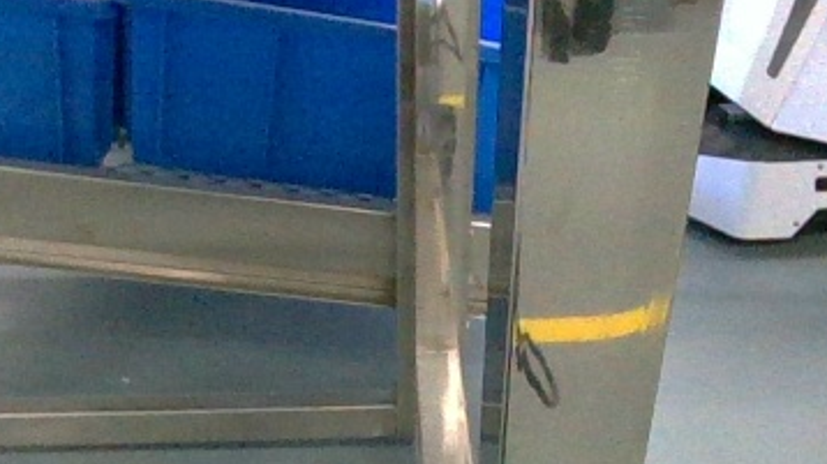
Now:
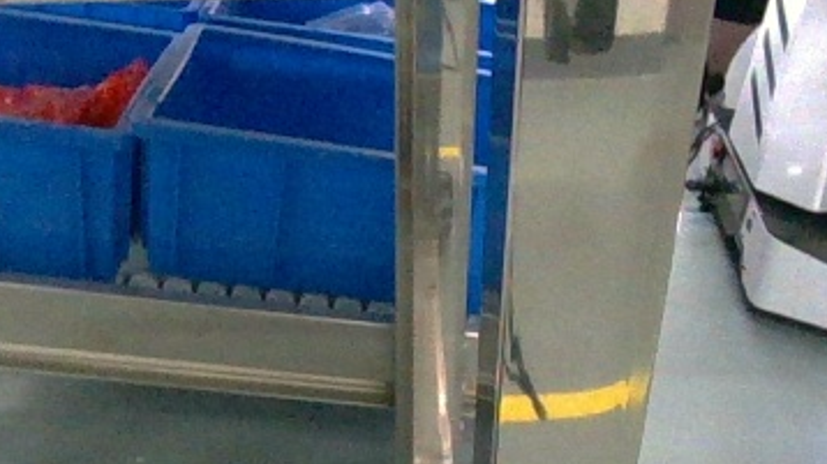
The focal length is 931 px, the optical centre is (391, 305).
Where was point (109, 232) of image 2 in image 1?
[90, 112]
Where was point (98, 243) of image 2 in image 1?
[78, 128]
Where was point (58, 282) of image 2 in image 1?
[35, 166]
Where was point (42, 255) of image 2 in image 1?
[19, 141]
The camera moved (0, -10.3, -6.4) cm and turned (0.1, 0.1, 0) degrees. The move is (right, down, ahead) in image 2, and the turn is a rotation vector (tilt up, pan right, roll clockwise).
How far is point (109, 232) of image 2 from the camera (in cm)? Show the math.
Match in image 1: (90, 112)
Lens distortion: small
Corrected for the turn = (90, 112) rotated by (-0.1, -0.1, 0) degrees = (88, 114)
Disparity in y = 114 − 232 = -118 px
Pixels from centre = 114 − 305 = -191 px
Depth = (focal length × move down − pixels from centre × move ahead) / disparity = (931 × (-10.3) − (-191) × (-6.4)) / (-118) = (-9589.3 − 1222.4) / (-118) = -10811.7 / (-118) = 91.6 cm
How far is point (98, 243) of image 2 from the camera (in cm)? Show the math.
Match in image 1: (78, 128)
Lens distortion: small
Corrected for the turn = (78, 128) rotated by (-0.1, -0.1, 0) degrees = (76, 130)
Disparity in y = 130 − 243 = -113 px
Pixels from centre = 130 − 305 = -175 px
Depth = (focal length × move down − pixels from centre × move ahead) / disparity = (931 × (-10.3) − (-175) × (-6.4)) / (-113) = (-9589.3 − 1120) / (-113) = -10709.3 / (-113) = 94.8 cm
